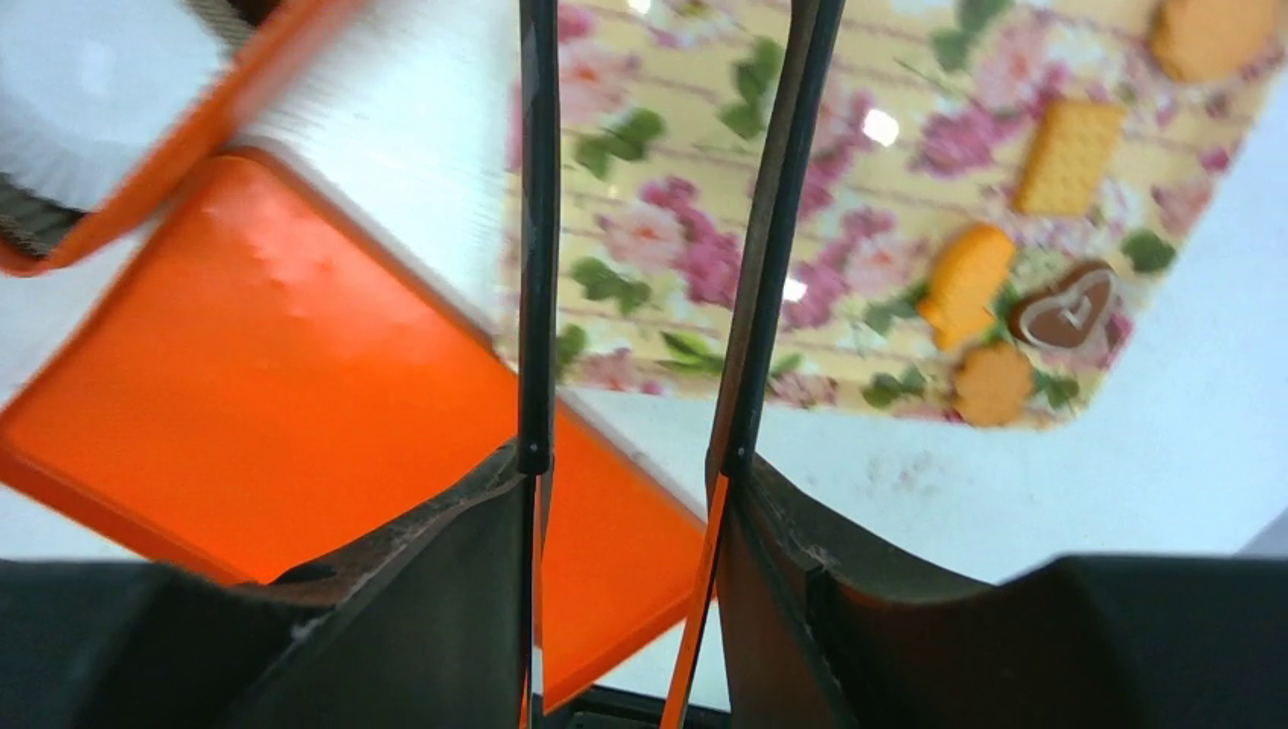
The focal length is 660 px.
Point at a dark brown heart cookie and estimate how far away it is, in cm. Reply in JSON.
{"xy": [1057, 318], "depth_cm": 30.8}
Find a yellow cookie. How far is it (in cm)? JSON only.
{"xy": [972, 269], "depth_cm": 27.8}
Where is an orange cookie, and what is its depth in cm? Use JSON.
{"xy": [995, 372], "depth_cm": 31.7}
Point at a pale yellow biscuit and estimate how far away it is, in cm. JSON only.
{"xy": [1080, 132], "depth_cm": 26.5}
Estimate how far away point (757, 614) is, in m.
0.088
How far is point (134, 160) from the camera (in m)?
0.236
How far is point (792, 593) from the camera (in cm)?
7.1
